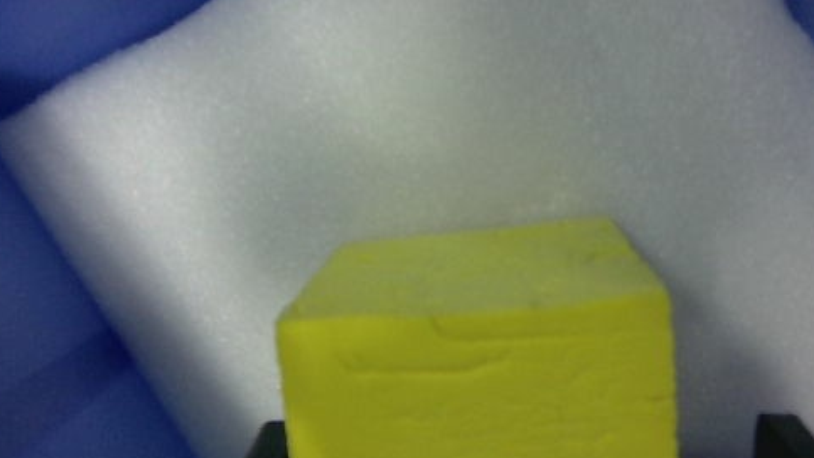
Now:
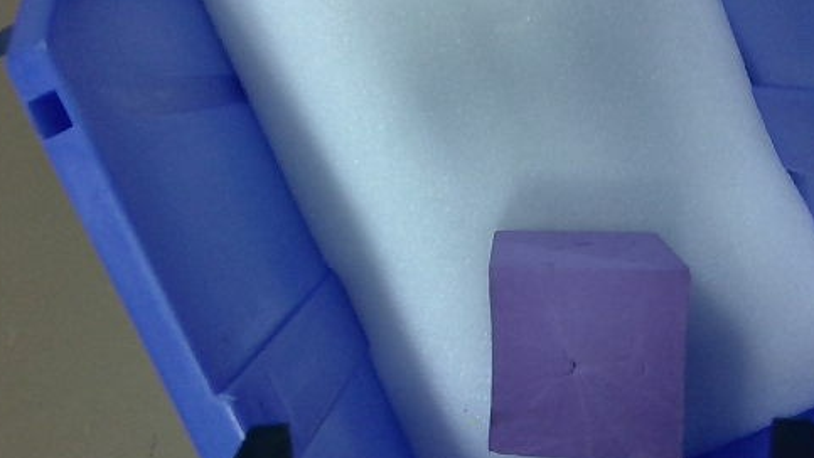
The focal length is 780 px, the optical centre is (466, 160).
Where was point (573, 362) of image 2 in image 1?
out of view
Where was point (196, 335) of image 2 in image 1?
out of view
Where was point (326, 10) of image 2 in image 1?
[238, 209]
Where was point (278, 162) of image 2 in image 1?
[192, 449]
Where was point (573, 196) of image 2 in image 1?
hidden
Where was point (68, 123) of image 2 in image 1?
out of view
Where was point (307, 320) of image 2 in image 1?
out of view
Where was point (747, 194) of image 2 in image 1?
out of view
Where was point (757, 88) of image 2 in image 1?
out of view
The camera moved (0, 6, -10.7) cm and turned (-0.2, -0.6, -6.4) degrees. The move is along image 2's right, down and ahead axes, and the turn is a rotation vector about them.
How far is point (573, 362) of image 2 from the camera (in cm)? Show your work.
Same point in image 1: out of view, so can't triangulate
Estimated depth: about 23.2 cm
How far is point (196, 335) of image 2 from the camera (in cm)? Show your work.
Same point in image 1: out of view, so can't triangulate
Estimated depth: about 19.9 cm
